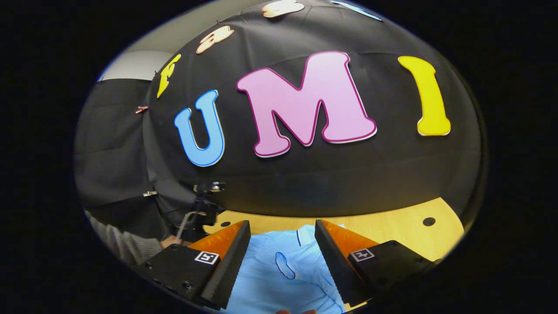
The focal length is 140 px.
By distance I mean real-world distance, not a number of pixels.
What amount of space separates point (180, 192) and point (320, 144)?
2.582 ft

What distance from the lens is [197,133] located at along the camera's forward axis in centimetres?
48.3

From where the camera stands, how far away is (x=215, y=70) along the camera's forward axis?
39.0 cm

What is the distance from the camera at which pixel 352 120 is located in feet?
1.012

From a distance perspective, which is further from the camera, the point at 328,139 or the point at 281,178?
the point at 281,178

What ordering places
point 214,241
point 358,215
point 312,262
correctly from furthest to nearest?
point 358,215
point 312,262
point 214,241

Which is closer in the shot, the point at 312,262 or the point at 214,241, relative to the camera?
the point at 214,241

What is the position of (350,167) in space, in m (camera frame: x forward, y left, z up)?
(0.350, -0.196, -0.020)

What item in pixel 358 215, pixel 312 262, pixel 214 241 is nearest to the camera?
pixel 214 241

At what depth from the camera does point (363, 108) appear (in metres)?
0.288

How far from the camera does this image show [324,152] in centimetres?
36.1

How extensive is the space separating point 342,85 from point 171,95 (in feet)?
2.475

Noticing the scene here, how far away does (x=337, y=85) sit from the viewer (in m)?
0.293

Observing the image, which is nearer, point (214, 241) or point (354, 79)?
point (214, 241)

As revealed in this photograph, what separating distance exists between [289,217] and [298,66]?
61.0 centimetres

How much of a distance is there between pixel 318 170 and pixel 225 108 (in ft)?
1.221

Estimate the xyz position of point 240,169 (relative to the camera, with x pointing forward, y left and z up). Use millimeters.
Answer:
(478, 135, -35)

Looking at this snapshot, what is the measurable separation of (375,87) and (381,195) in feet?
1.187

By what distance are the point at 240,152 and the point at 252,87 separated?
0.241 meters

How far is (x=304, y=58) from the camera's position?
0.968 ft

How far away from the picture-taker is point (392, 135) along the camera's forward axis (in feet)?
0.909

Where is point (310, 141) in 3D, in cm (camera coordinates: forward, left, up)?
(36.1, -8.2, 5.9)

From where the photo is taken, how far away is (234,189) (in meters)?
0.541
